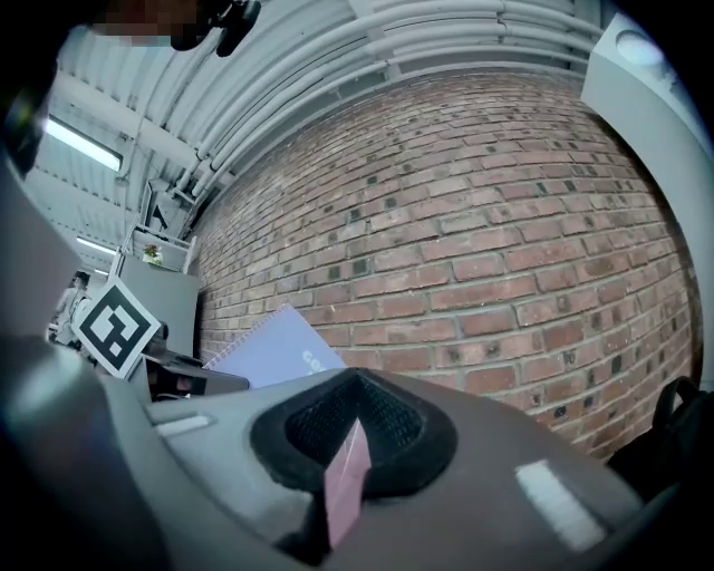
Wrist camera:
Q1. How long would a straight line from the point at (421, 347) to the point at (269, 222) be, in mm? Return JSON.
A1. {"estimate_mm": 775}

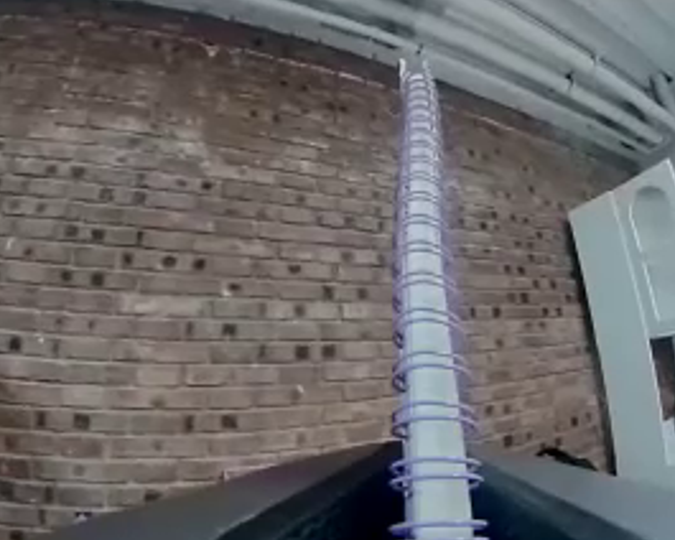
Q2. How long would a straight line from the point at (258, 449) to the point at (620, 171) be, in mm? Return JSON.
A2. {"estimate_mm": 2563}

